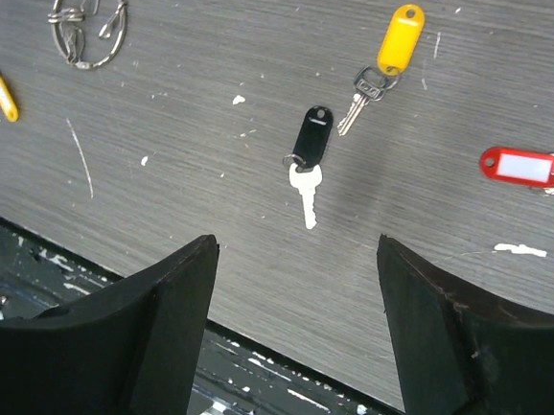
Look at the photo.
<question>Pushing the black-tagged key @ column 310, row 147 in a straight line until it touches the red-tagged key @ column 535, row 170: which way does the black-tagged key @ column 310, row 147 travel in the camera's view, left or right?</question>
<answer>right</answer>
<question>Working up from the photo's lower edge, would the yellow-tagged key @ column 407, row 21 be met later than the red-tagged key @ column 535, row 170?</question>
<answer>yes</answer>
<question>Is the right half of the image free of the red-tagged key @ column 535, row 170?</question>
<answer>no</answer>
<question>Which way should the wrist shift in the image, left or right, to go from hovering above the yellow-tagged key @ column 407, row 21 to hovering above the black-tagged key @ column 310, row 147?</question>
<answer>left</answer>
